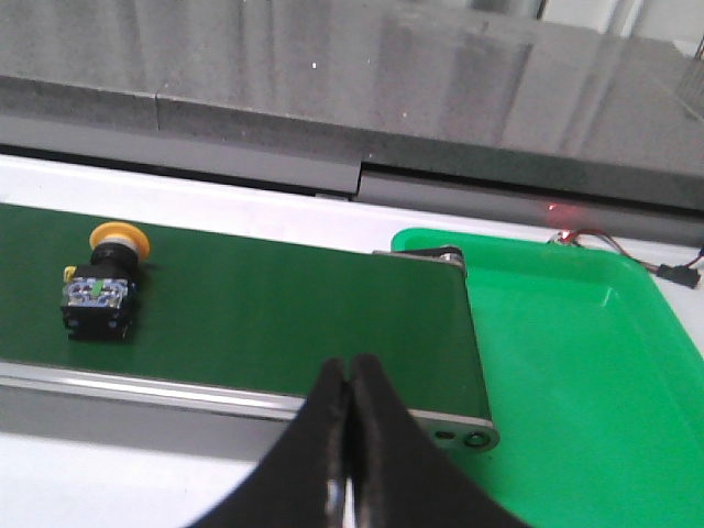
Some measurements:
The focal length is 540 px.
distance from camera to the spot at (x=702, y=306)	56 centimeters
range to the spot at (x=461, y=461)	38 centimeters
the spot at (x=361, y=86) camera distance	67 centimeters
closer: the spot at (x=655, y=259) or the spot at (x=140, y=223)	the spot at (x=140, y=223)
depth reading for the spot at (x=198, y=191)	61 centimeters
